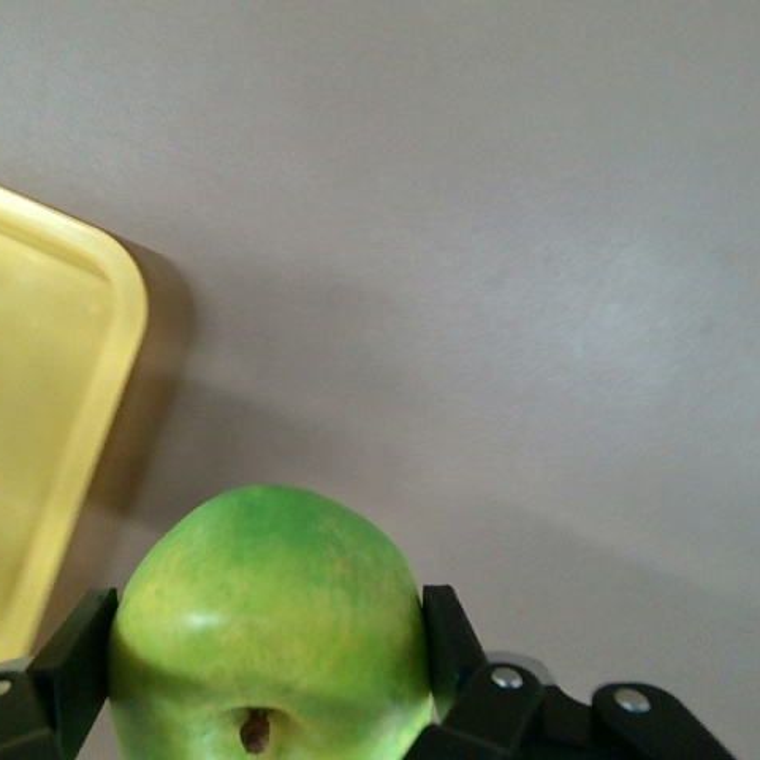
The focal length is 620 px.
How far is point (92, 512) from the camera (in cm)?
32.6
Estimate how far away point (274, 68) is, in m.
0.28
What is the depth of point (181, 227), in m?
0.30
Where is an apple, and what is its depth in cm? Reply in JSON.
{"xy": [266, 634], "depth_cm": 12.5}
